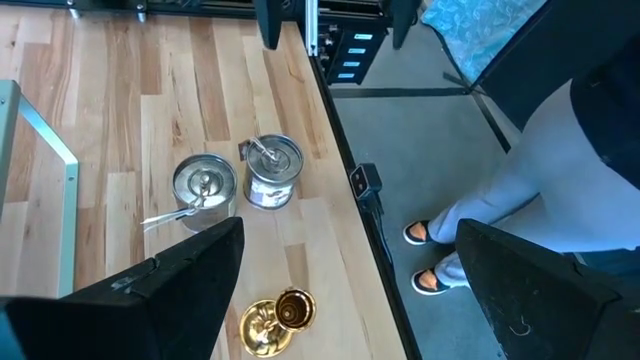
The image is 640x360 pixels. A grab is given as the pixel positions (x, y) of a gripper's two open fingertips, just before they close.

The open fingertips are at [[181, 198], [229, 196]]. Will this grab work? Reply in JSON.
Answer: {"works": false, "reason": "too_narrow"}

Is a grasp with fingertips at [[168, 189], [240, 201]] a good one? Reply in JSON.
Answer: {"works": true}

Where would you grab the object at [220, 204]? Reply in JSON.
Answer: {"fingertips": [[168, 194], [241, 203]]}

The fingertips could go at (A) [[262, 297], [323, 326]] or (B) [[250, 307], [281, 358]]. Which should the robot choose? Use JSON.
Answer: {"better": "A", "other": "misses"}

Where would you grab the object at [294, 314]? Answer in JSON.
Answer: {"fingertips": [[277, 285], [308, 337]]}

